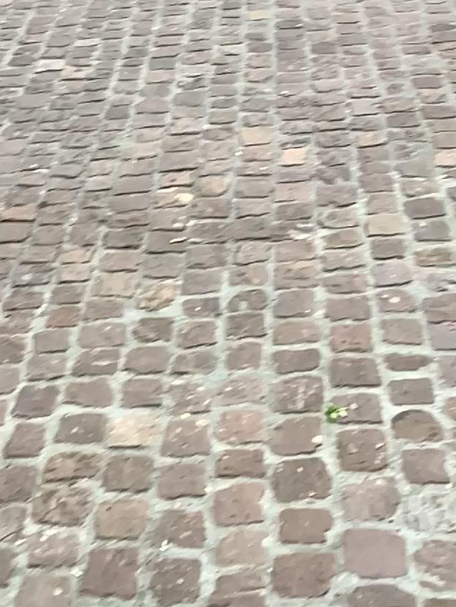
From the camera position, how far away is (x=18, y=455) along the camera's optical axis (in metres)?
2.22

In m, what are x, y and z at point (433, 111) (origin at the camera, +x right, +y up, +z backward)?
(0.59, 0.55, -3.33)

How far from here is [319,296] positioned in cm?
258

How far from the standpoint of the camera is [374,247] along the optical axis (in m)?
2.72

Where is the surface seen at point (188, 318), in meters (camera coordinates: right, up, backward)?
(-0.09, -0.03, -2.56)

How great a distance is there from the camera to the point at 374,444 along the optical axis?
2159 mm

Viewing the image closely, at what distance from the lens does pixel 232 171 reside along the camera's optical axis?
10.2 feet

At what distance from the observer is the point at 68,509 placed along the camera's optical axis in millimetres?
2085

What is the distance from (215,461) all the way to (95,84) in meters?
1.89

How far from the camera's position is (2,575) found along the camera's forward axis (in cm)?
196

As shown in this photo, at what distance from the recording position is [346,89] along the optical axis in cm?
351

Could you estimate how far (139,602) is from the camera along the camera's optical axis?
1.90 metres

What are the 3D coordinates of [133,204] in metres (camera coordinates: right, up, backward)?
(-0.25, 0.26, -3.01)
